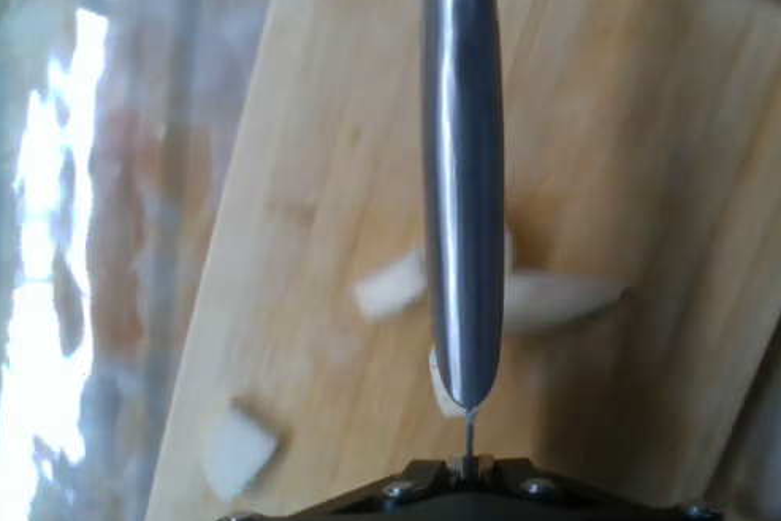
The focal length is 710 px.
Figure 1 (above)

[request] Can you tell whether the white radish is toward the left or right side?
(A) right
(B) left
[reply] B
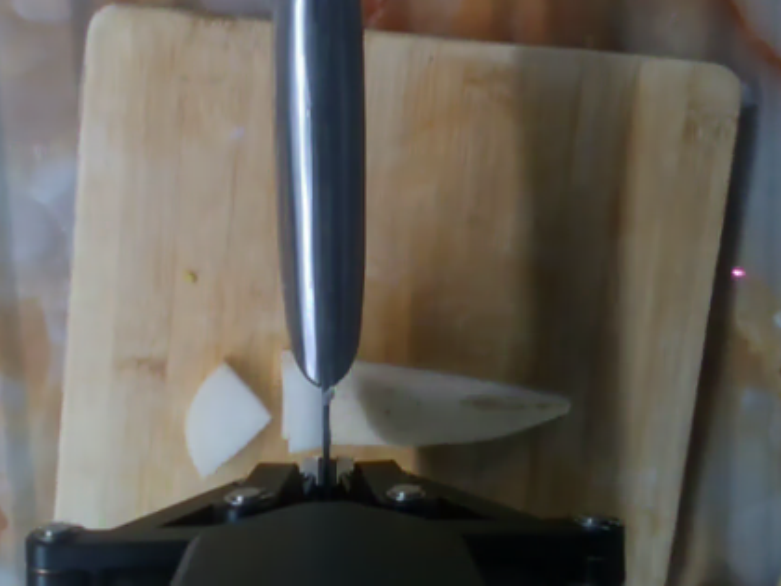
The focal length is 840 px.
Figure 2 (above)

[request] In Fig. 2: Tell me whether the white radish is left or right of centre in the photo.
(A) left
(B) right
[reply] A
